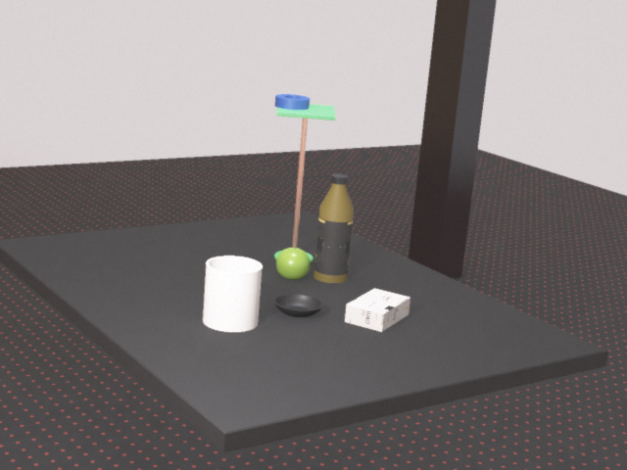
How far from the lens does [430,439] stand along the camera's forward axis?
3492mm

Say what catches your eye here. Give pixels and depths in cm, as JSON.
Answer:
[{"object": "mug", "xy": [232, 294], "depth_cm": 178.4}]

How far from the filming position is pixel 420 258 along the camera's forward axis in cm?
511.7

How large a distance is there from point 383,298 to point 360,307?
7.1cm

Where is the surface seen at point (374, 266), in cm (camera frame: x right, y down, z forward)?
(12.0, 6.2, 220.4)

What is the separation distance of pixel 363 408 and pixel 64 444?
1.891 metres

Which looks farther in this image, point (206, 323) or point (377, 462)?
point (377, 462)

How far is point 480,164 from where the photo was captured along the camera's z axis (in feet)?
25.084

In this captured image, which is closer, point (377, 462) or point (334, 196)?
point (334, 196)

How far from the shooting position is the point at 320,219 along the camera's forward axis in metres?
2.068

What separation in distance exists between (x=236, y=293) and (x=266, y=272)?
1.082 feet

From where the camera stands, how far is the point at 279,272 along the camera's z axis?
2.072 metres

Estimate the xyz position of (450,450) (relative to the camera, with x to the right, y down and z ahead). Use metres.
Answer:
(0.417, 0.659, 3.425)

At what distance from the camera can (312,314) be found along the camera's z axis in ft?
6.179

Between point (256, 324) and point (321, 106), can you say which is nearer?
point (256, 324)

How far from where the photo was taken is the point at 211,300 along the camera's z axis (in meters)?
1.800

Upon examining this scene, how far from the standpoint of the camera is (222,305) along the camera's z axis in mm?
1790

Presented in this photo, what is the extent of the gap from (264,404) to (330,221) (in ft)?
1.895
